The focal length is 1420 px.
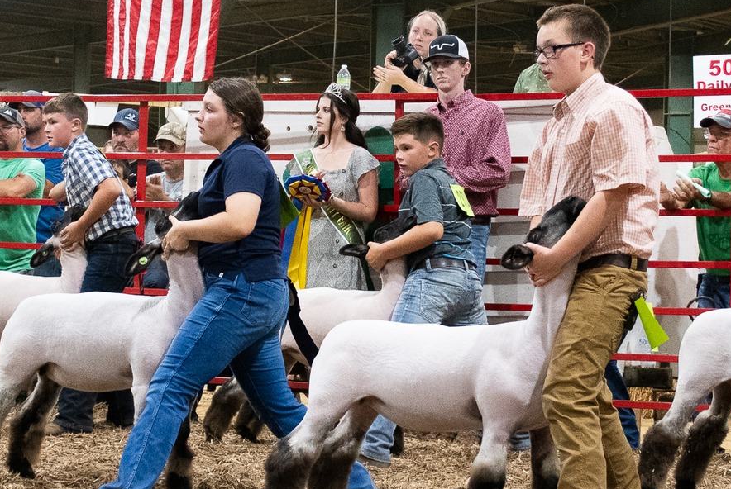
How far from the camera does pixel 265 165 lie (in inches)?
218

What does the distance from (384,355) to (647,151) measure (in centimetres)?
117

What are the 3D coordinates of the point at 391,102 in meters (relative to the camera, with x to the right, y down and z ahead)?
(0.16, -0.90, 9.00)

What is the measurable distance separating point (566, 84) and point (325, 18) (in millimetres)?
20267

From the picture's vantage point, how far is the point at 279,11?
80.1 feet

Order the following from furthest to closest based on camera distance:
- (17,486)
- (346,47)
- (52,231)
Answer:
(346,47) → (52,231) → (17,486)

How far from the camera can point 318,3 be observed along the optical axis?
948 inches

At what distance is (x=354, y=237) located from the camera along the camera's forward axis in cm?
714

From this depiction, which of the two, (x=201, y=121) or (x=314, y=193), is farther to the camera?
(x=314, y=193)

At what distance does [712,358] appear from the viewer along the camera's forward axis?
6071 mm

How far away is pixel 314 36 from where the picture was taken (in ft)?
85.7

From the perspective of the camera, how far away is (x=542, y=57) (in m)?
4.98

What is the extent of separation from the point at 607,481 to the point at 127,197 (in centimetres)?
354

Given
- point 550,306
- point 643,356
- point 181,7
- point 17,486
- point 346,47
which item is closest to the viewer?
point 550,306

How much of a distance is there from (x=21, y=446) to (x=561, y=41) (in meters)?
3.05

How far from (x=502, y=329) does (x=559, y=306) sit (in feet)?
0.81

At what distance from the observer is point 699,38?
25847mm

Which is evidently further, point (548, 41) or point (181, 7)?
point (181, 7)

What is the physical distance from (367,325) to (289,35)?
21.3 meters

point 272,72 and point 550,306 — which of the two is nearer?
point 550,306

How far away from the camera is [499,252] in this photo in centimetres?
805

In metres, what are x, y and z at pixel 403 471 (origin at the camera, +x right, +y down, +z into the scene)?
(0.18, 1.09, 6.87)

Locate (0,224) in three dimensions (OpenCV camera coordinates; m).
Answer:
(-2.33, -0.13, 9.01)
